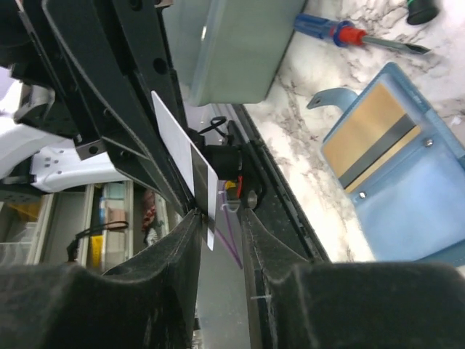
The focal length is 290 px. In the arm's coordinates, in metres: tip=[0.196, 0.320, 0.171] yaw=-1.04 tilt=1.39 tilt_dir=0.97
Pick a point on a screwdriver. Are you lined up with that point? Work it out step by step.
Screwdriver: at (343, 33)
Going straight down, the gripper lands at: (416, 218)
Gap right in the image ≈ -0.031 m
Gap up in the image ≈ 0.176 m
Image right, in the arm's axes = (cos(yaw), sin(yaw)) = (cos(-1.04), sin(-1.04)) = (0.506, -0.862)
Image up, in the arm's axes = (-sin(yaw), cos(yaw)) = (0.862, 0.506)
Move = gap right * image right + gap up * image up = -0.031 * (0.506, -0.862) + 0.176 * (0.862, 0.506) = (0.136, 0.116) m
Target = tip + move = (0.196, 0.320) + (0.136, 0.116) = (0.332, 0.436) m
Distance to move = sqrt(0.136^2 + 0.116^2) = 0.179 m
Lined up (within 0.02 m)? 0.179 >= 0.02, so no
